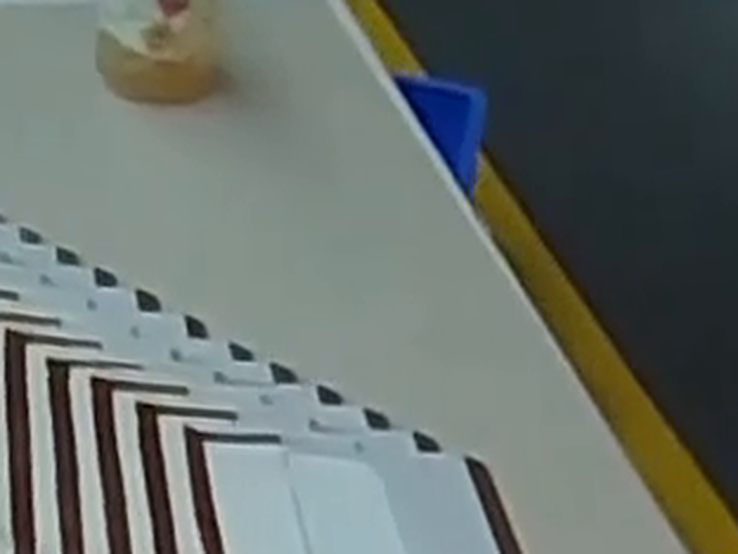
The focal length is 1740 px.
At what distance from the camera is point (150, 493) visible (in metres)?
0.69

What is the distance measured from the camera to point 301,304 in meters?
1.32

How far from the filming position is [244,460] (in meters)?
0.71

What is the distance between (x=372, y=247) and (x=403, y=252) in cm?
2.4

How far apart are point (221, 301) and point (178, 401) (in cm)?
57.1

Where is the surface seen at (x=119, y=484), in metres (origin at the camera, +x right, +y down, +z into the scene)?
(-0.099, 0.083, 0.690)

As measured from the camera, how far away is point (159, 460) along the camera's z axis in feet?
2.32

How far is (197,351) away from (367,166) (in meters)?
0.45

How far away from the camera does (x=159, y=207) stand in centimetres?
120.6

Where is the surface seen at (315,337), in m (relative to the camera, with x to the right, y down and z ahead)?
(-0.041, 0.046, 1.346)

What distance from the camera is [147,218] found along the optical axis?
121.3 cm

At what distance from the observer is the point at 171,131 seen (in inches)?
44.53

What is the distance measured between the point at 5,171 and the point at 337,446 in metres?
0.48

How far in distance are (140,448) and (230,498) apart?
0.04m

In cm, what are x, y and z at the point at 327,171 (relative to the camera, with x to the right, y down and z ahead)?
(-2.9, -7.2, 120.0)

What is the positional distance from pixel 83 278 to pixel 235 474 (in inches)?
5.83

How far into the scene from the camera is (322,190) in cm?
121.5

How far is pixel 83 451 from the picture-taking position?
70.3 cm
